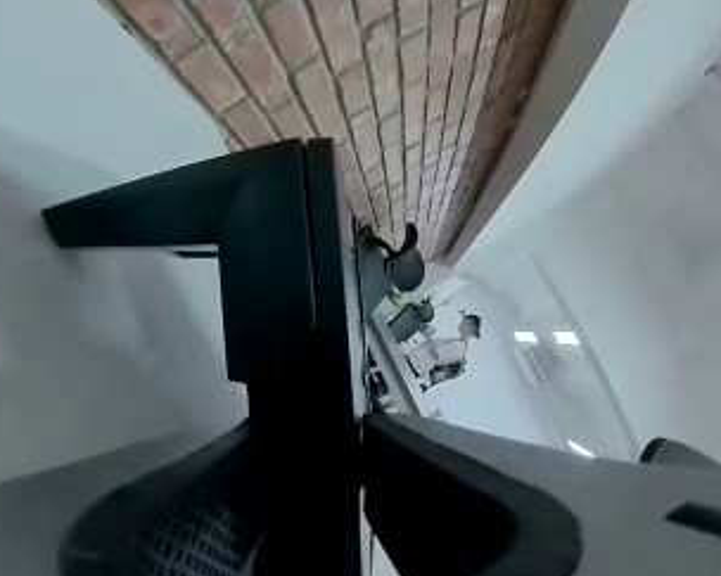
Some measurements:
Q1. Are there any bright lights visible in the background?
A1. Yes, bright lights are visible in the background.

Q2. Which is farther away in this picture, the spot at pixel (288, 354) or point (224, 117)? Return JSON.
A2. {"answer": "point (224, 117)"}

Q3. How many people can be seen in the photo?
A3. One person can be seen in the photo.

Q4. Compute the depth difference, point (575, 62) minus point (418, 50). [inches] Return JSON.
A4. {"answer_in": 3.6}

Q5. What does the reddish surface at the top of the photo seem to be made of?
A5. Brick and mortar

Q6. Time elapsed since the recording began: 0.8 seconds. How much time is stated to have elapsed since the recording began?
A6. The stated elapsed time is 0.8 seconds.

